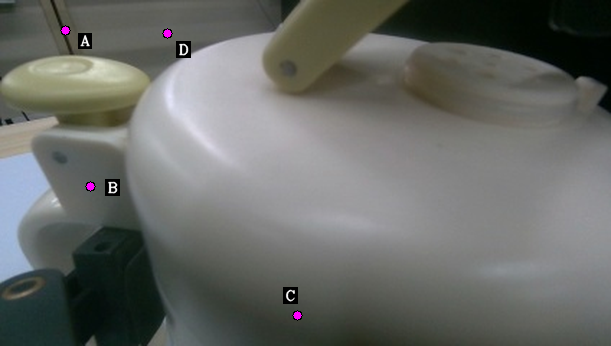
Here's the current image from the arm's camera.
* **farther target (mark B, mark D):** mark D
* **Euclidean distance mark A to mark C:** 136.2 cm
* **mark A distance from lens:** 103.1 cm
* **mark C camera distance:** 4.1 cm
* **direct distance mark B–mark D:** 135.8 cm
